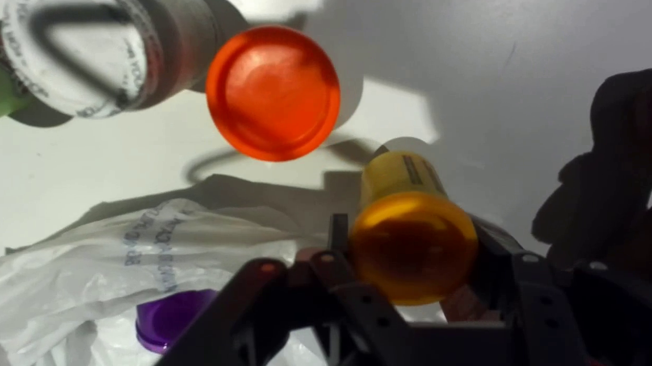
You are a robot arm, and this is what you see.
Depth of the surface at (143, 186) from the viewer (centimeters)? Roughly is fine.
22 cm.
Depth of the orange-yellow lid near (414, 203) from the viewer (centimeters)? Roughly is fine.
14 cm.
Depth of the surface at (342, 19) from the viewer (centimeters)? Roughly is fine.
19 cm.
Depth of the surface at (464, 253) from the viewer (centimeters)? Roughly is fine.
14 cm.
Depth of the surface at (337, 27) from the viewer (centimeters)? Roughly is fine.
19 cm.
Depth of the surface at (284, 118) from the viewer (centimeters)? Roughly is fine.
16 cm.
